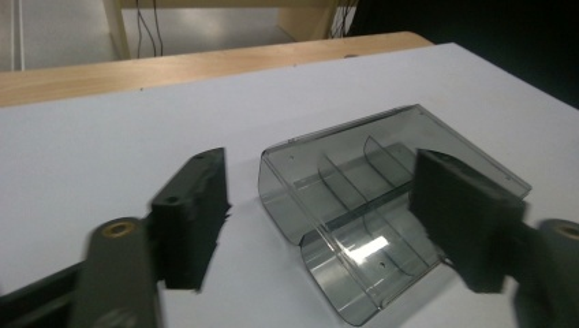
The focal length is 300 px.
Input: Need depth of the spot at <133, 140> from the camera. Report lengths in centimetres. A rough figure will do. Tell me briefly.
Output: In this image, the depth of the spot at <133, 140> is roughly 26 centimetres.
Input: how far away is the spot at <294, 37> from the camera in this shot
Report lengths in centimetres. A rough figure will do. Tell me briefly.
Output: The distance from the camera to the spot at <294, 37> is 220 centimetres.
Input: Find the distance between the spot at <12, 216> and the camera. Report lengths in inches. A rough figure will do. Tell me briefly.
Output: The spot at <12, 216> has a depth from the camera of 8 inches.
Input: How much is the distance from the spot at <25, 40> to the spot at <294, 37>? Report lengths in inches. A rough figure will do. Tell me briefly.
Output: The straight-line distance between the spot at <25, 40> and the spot at <294, 37> is 63 inches.
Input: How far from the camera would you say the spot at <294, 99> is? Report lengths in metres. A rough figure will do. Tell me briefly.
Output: The depth of the spot at <294, 99> is 0.36 metres.
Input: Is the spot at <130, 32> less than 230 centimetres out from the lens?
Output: yes
